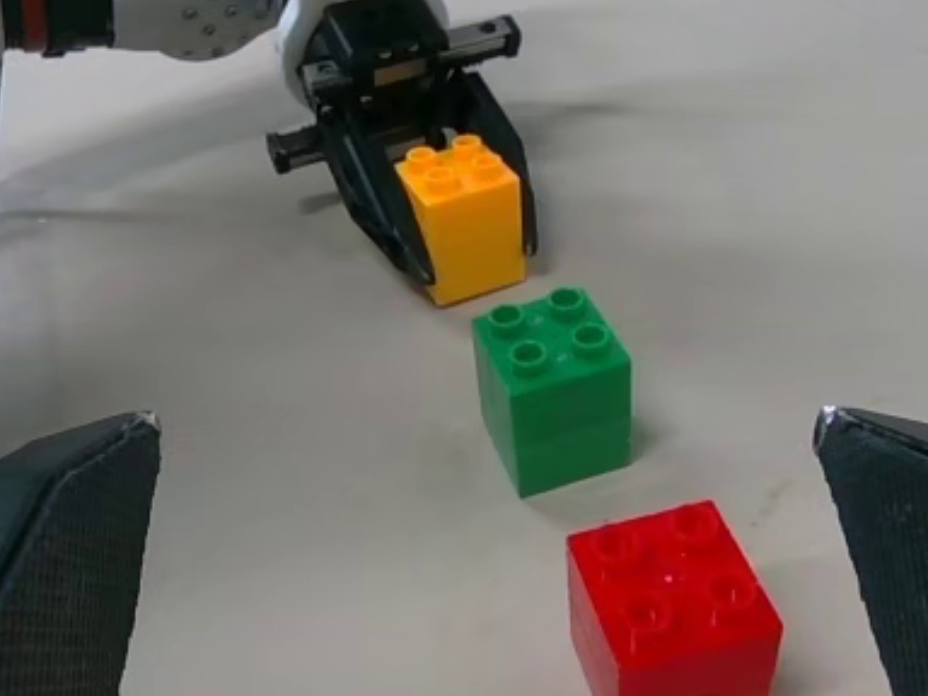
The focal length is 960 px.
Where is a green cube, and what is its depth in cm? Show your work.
Location: (552, 368)
Opposite edges: (530, 302), (584, 478)
Span in the image = sqrt((584 - 530)^2 + (478 - 302)^2) = 184 px
Real span: about 4.6 cm
Distance from the camera = focal length * real span / span in the image = 960 * 4.6 / 184 = 24.0 cm
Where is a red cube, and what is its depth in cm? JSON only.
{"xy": [677, 627], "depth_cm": 16.7}
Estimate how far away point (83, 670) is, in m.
0.08
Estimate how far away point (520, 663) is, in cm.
20.5
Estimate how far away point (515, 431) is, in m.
0.23
